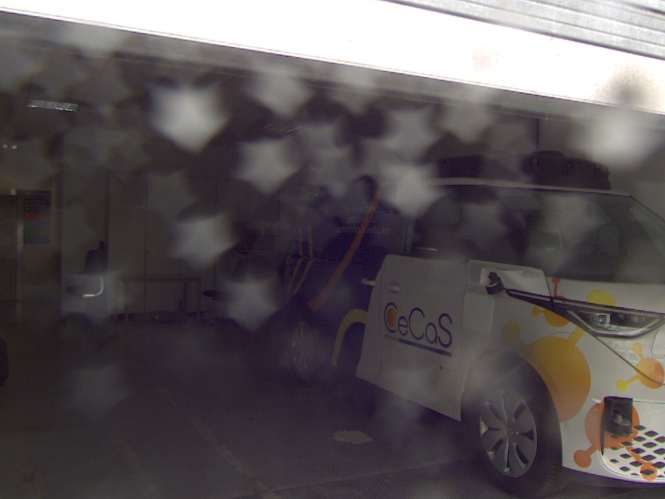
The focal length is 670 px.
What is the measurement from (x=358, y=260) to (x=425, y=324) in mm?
1136

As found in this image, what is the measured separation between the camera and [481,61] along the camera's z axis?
1174mm

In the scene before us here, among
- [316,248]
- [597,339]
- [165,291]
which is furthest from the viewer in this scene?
[165,291]

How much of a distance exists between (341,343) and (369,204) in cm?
473

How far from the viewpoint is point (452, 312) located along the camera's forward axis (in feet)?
14.1

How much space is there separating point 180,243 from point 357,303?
23.2 ft

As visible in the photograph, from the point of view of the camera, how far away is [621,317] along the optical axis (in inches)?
139

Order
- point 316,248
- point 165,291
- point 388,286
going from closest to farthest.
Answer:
point 388,286, point 316,248, point 165,291

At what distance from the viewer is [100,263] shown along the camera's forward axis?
38.1ft

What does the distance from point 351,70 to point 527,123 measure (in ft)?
1.21

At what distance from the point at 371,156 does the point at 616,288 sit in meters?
2.92

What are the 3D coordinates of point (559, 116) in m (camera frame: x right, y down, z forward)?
(0.42, -0.24, 1.22)

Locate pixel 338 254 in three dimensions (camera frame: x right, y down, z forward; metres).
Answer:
(0.06, 0.05, 5.85)

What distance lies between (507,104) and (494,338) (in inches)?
113

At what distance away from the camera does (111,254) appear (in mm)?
11317

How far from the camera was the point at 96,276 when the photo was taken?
10.9 metres

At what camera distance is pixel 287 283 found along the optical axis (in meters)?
6.84

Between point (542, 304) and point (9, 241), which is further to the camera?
point (9, 241)

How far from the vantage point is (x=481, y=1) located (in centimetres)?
119

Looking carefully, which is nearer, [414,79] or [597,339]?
[414,79]

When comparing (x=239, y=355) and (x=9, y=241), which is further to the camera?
(x=9, y=241)

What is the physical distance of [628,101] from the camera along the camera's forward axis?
1248 mm

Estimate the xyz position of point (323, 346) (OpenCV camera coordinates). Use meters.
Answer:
(-0.08, 0.83, 6.02)
